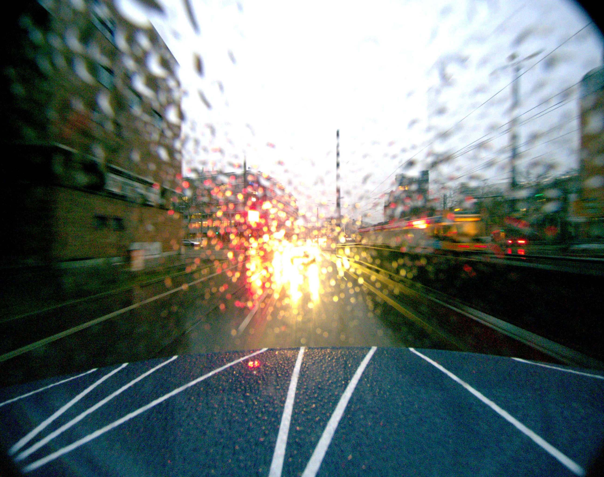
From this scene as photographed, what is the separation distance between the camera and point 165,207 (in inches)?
809

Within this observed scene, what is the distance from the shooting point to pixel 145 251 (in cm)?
1660

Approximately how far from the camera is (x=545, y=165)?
49.3m

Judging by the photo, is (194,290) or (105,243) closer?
(194,290)

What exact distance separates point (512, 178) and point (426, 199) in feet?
185

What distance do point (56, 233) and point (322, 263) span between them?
14.3m

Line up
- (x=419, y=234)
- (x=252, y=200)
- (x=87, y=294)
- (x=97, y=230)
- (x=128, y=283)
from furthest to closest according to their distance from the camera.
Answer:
(x=252, y=200), (x=419, y=234), (x=97, y=230), (x=128, y=283), (x=87, y=294)

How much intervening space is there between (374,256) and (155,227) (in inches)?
745

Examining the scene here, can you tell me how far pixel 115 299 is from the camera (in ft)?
22.1

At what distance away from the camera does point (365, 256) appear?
8.67 meters

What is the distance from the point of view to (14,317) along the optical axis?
16.6ft

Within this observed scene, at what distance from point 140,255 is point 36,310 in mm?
4004

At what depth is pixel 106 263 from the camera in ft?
44.8

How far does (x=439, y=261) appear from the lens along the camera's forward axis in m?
14.4

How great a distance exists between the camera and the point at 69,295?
623 cm

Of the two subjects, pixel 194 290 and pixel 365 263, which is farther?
pixel 365 263

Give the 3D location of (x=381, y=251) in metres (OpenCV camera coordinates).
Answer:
(2.59, 0.35, 6.97)

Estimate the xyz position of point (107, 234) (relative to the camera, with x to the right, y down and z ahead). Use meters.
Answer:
(-12.70, -0.41, 13.77)

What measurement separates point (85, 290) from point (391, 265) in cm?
952

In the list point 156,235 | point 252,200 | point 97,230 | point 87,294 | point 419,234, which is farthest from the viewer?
point 252,200

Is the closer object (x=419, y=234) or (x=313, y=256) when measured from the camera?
(x=313, y=256)

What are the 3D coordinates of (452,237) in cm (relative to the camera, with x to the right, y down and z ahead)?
(967, -24, 1374)

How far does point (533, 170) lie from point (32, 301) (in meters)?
78.5
